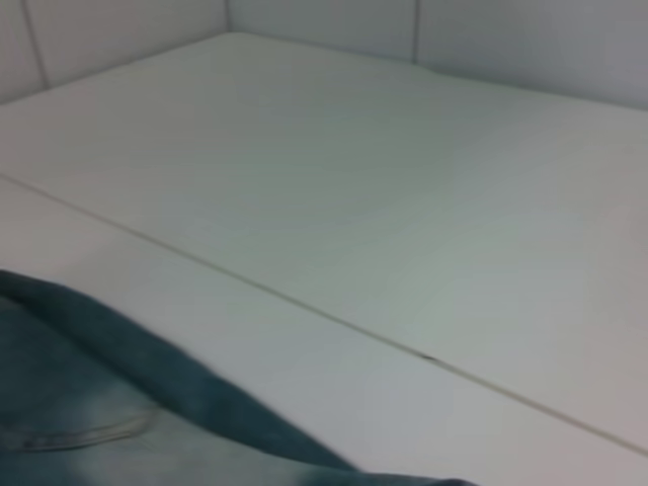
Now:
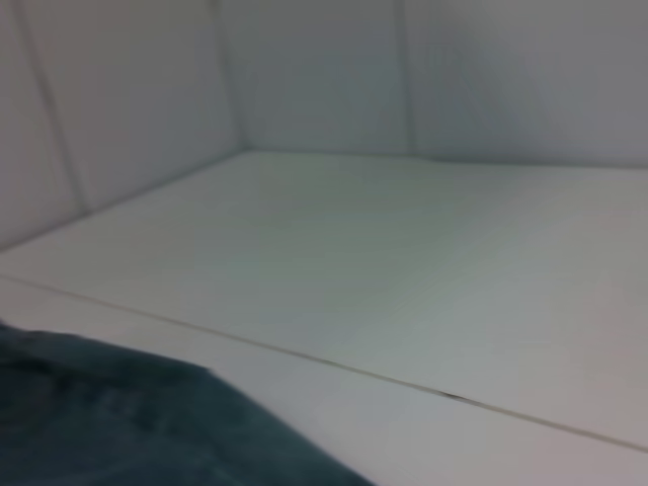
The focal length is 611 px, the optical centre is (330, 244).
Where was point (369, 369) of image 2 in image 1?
[342, 316]
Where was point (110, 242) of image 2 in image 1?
[72, 125]
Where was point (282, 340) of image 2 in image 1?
[252, 270]
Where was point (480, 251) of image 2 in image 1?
[474, 188]
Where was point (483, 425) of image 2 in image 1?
[457, 398]
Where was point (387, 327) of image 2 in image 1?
[366, 268]
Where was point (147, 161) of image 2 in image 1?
[119, 33]
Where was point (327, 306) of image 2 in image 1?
[304, 234]
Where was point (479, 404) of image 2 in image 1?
[455, 372]
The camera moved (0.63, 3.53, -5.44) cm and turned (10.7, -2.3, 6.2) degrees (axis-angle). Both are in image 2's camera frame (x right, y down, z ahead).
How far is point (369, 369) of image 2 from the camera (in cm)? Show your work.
Same point in image 1: (342, 316)
Lens distortion: small
Corrected for the turn = (342, 316) rotated by (-10.7, 2.3, -6.2) degrees = (382, 433)
Disparity in y = 433 − 369 = 64 px
Pixels from centre = 433 − 244 = 189 px
Depth = (focal length × move down − pixels from centre × move ahead) ÷ disparity = (611 × 3.53 − 189 × (-5.44)) ÷ 64 = (2156.83 − (-1028.16)) ÷ 64 = 3184.99 ÷ 64 = 49.8 cm
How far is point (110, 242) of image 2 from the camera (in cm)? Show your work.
Same point in image 1: (72, 125)
Lens distortion: small
Corrected for the turn = (72, 125) rotated by (-10.7, 2.3, -6.2) degrees = (99, 268)
Disparity in y = 268 − 242 = 26 px
Pixels from centre = 268 − 244 = 24 px
Depth = (focal length × move down − pixels from centre × move ahead) ÷ disparity = (611 × 3.53 − 24 × (-5.44)) ÷ 26 = (2156.83 − (-130.56)) ÷ 26 = 2287.39 ÷ 26 = 88.0 cm
